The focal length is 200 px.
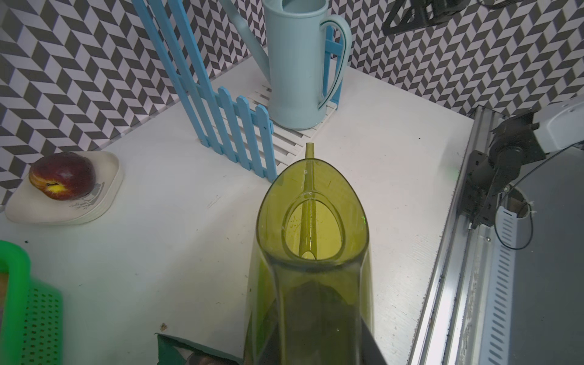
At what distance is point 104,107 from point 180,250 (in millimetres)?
367

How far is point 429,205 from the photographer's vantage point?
422mm

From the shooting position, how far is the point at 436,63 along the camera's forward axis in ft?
1.957

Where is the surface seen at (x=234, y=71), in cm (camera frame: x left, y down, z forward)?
(21.2, -34.1, 62.5)

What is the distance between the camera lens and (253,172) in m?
0.441

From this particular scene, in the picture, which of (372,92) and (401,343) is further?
(372,92)

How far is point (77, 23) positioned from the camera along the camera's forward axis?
37.1 centimetres

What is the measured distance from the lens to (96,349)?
0.279m

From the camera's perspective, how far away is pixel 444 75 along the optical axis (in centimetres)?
60.3

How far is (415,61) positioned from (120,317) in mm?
876

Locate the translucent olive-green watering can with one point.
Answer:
[312, 227]

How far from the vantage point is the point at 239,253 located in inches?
13.90

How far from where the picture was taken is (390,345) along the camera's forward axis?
299mm

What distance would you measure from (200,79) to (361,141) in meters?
0.360

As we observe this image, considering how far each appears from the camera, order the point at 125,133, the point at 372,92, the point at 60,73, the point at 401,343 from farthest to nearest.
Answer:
1. the point at 372,92
2. the point at 125,133
3. the point at 60,73
4. the point at 401,343

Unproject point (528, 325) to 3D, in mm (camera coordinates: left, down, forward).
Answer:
(-356, 200, 321)

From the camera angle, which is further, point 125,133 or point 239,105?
point 125,133

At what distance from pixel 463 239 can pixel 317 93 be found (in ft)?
1.316
